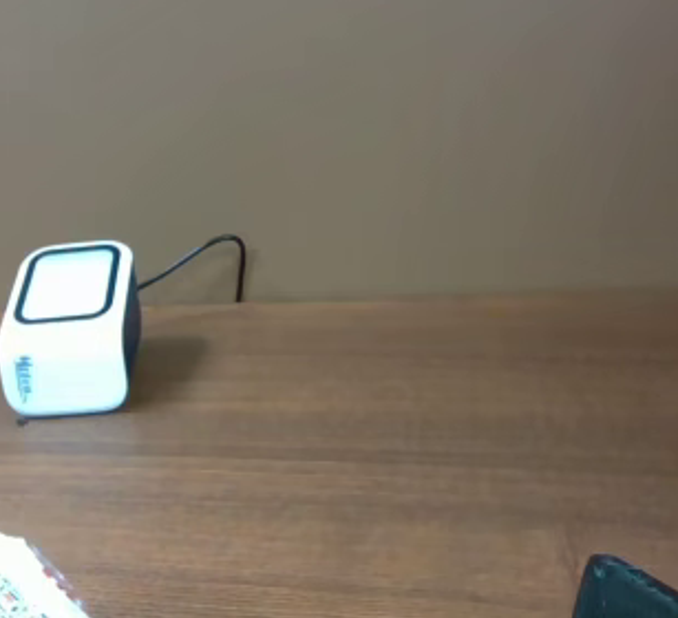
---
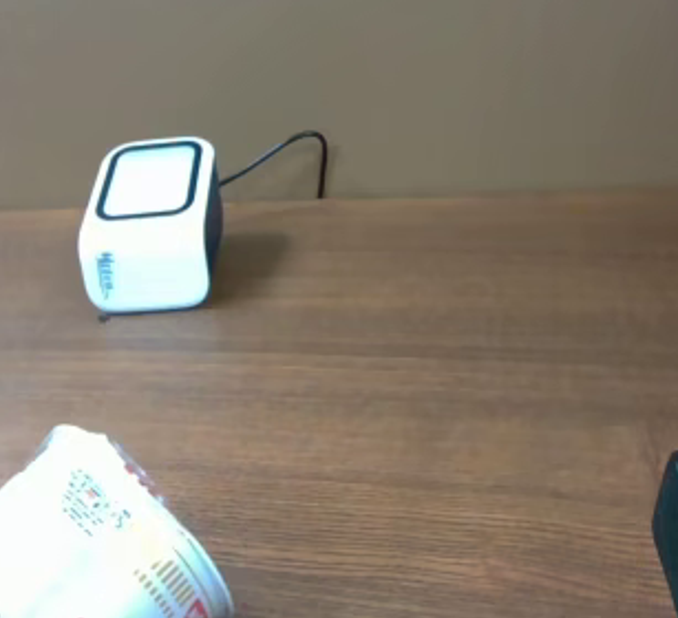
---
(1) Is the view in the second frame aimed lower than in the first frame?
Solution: yes
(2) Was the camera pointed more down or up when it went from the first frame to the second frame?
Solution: down
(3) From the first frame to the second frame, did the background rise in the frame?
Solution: yes
